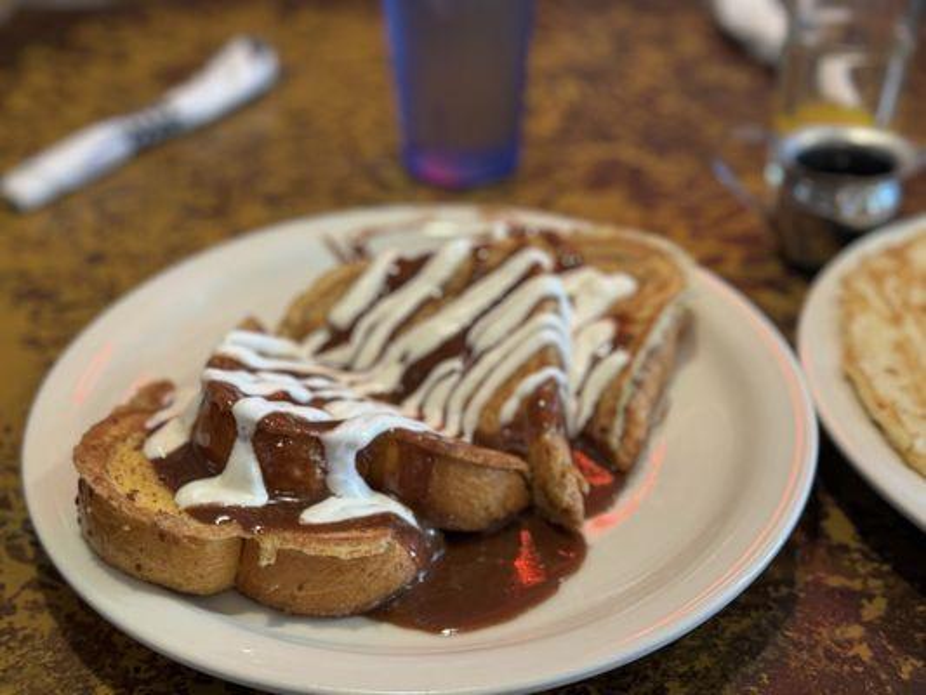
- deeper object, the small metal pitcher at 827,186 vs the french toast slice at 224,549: The small metal pitcher
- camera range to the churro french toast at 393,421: 490 mm
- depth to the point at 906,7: 742 mm
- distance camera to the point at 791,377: 538 mm
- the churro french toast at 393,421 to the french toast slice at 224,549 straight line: 68 mm
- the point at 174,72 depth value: 841 mm
